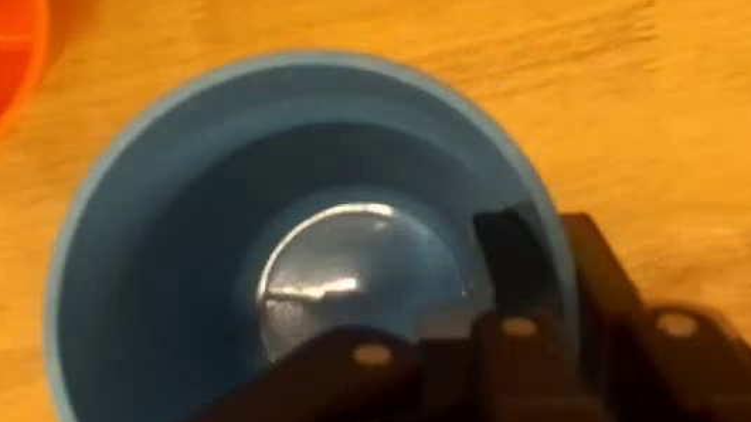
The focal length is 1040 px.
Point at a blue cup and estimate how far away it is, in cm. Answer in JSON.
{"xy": [268, 221], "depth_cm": 20.9}
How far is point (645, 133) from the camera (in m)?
0.314
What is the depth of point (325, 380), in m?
0.114
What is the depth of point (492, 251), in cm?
15.2
